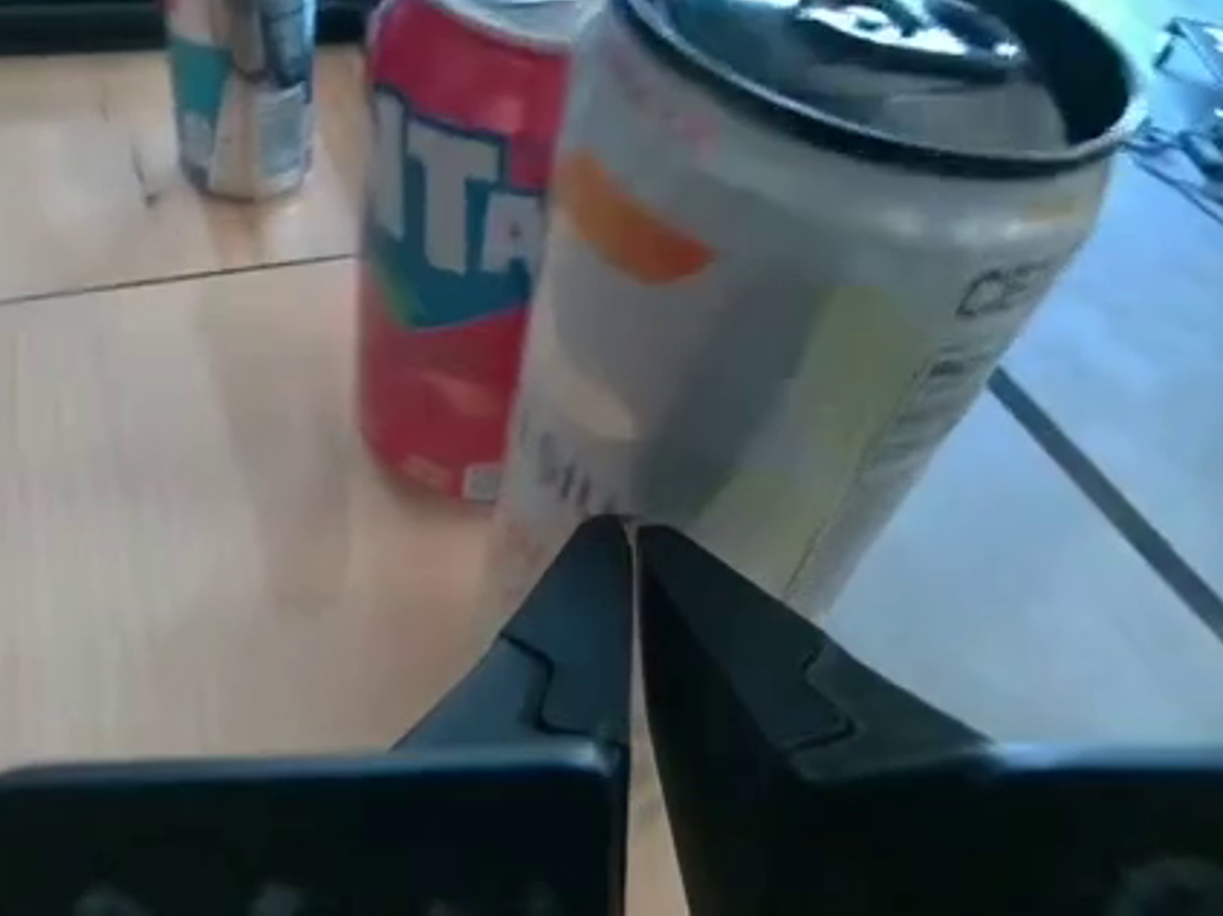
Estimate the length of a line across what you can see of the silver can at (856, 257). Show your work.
Actual span ≈ 5.2 cm
Opposite edges: (557, 156), (1031, 316)
Apparent span = √((1031 - 557)² + (316 - 156)²) = 500 px
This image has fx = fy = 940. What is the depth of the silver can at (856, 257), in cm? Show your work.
Depth = focal length · actual span / apparent span = 940 · 5.2 / 500 = 9.8 cm
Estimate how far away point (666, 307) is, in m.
0.099
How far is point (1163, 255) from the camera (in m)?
2.304
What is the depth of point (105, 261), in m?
0.343
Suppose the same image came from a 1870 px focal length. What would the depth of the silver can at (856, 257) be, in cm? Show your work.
Depth = focal length · actual span / apparent span = 1870 · 5.2 / 500 = 19.4 cm
